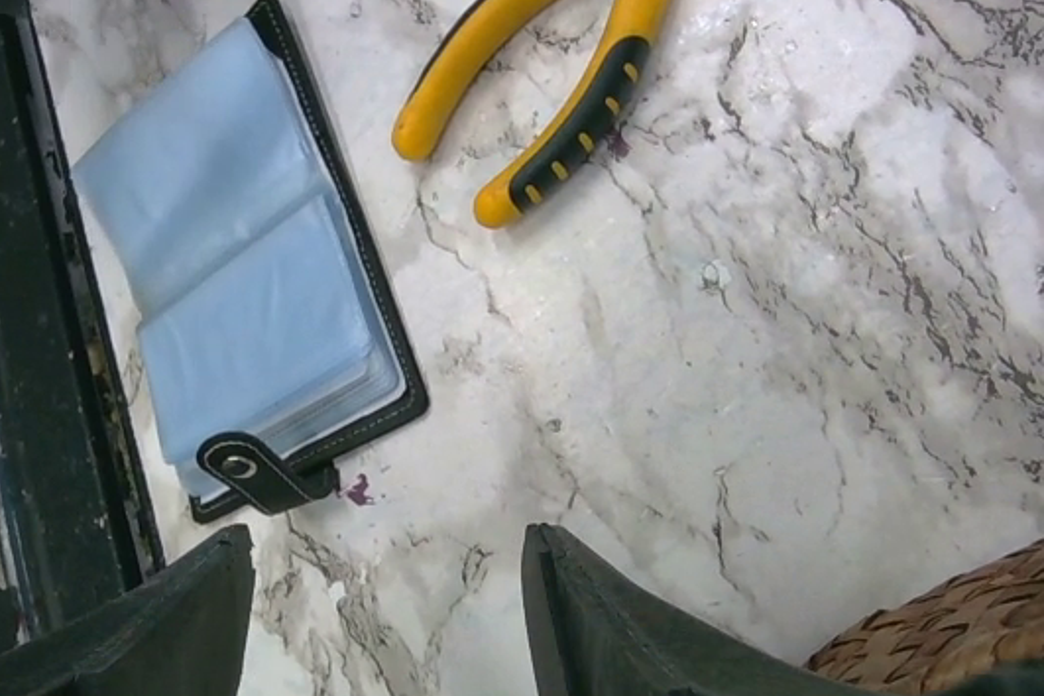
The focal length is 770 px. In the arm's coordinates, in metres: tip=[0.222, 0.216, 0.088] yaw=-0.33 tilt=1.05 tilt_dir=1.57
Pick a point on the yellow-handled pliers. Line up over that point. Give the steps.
Yellow-handled pliers: at (618, 50)
Spot straight below the gripper: (537, 534)
Gap right in the picture ≈ 0.034 m
Gap up in the picture ≈ 0.123 m
Picture right, in the arm's axes = (cos(yaw), sin(yaw)) = (cos(-0.33), sin(-0.33)) = (0.946, -0.324)
Picture up, in the arm's axes = (-sin(yaw), cos(yaw)) = (0.324, 0.946)
Move = gap right · picture right + gap up · picture up = 0.034 · (0.946, -0.324) + 0.123 · (0.324, 0.946) = (0.072, 0.105) m
Target = tip + move = (0.222, 0.216) + (0.072, 0.105) = (0.294, 0.321) m
Distance to move = √(0.072² + 0.105²) = 0.127 m
Already lined up (within 0.02 m)? 0.127 ≥ 0.02, so no
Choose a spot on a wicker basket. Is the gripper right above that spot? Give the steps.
Wicker basket: at (980, 630)
Spot straight below the gripper: (537, 534)
Gap right in the picture ≈ 0.094 m
Gap up in the picture ≈ -0.012 m
Picture right, in the arm's axes = (cos(yaw), sin(yaw)) = (cos(-0.33), sin(-0.33)) = (0.946, -0.324)
Picture up, in the arm's axes = (-sin(yaw), cos(yaw)) = (0.324, 0.946)
Move = gap right · picture right + gap up · picture up = 0.094 · (0.946, -0.324) + (-0.012) · (0.324, 0.946) = (0.085, -0.042) m
Target = tip + move = (0.222, 0.216) + (0.085, -0.042) = (0.307, 0.174) m
Distance to move = √(0.085² + (-0.042)²) = 0.095 m
Lined up (within 0.02 m)? 0.095 ≥ 0.02, so no
